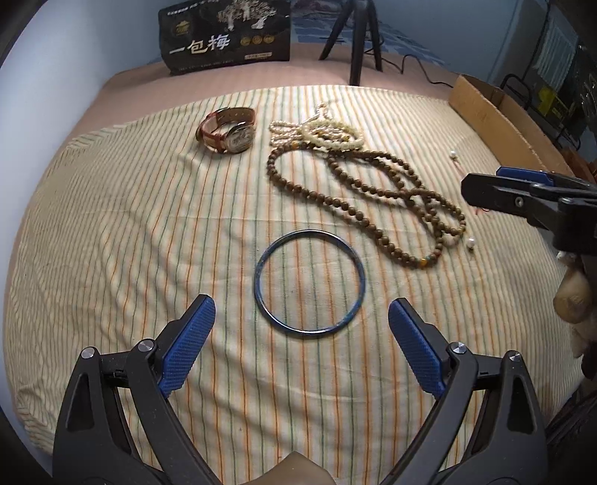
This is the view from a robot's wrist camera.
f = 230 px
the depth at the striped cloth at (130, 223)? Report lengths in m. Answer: 0.163 meters
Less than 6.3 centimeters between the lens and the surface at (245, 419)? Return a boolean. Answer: False
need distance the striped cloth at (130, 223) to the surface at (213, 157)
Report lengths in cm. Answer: 9.9 centimeters
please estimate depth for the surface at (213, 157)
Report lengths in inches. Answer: 7.8 inches
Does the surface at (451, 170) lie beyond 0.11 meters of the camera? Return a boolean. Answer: True
